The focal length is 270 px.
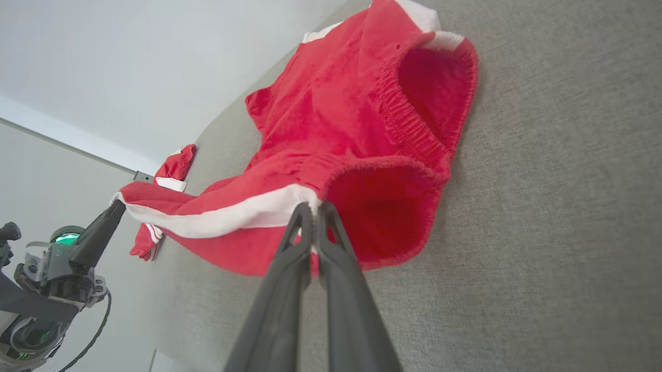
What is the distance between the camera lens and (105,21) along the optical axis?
0.603 metres

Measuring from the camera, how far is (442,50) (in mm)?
192

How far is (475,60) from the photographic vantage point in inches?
7.24

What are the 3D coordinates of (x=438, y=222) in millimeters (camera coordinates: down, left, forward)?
(23, -67, 167)

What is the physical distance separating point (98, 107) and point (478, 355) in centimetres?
112.8

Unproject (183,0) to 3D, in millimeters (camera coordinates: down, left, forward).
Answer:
(-383, 304, 554)

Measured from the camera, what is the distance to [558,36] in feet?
0.520

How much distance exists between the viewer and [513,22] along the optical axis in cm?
18.2

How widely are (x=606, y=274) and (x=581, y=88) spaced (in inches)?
3.72

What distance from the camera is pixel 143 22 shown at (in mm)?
599

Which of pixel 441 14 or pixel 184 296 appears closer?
pixel 441 14

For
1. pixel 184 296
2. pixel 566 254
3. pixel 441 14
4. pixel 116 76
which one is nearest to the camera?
pixel 566 254

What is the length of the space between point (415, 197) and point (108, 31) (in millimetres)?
823

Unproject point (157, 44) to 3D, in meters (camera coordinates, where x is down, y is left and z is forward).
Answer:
(-0.339, 0.416, 0.641)

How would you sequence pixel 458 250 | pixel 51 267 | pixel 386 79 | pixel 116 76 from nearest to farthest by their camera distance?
pixel 458 250
pixel 386 79
pixel 51 267
pixel 116 76

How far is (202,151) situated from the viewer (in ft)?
1.916

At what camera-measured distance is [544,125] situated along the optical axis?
14.5 cm

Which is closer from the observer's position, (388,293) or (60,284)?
(388,293)

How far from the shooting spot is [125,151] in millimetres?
1018

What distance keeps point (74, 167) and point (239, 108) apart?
3.215 feet

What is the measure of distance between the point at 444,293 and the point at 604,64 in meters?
0.145

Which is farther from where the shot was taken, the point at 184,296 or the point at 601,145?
the point at 184,296

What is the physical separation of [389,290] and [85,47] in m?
0.925
